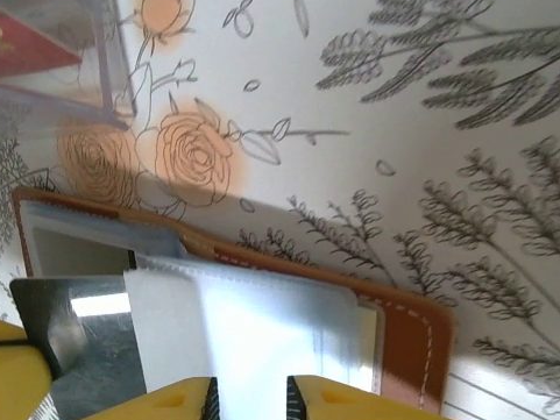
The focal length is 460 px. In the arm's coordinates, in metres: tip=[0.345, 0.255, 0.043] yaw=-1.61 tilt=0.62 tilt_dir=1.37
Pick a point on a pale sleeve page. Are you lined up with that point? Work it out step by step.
Pale sleeve page: at (256, 341)
Where the gripper would land, going straight down: (293, 356)
Offset right in the image ≈ -0.010 m
Offset up in the image ≈ 0.002 m
Image right, in the arm's axes = (cos(yaw), sin(yaw)) = (cos(-1.61), sin(-1.61)) = (-0.039, -0.999)
Image up, in the arm's axes = (-sin(yaw), cos(yaw)) = (0.999, -0.039)
Move = offset right · image right + offset up · image up = -0.010 · (-0.039, -0.999) + 0.002 · (0.999, -0.039) = (0.002, 0.010) m
Target = tip + move = (0.345, 0.255) + (0.002, 0.010) = (0.347, 0.265) m
Distance to move = √(0.002² + 0.010²) = 0.010 m
Lined up (within 0.02 m)? 0.010 < 0.02, so yes
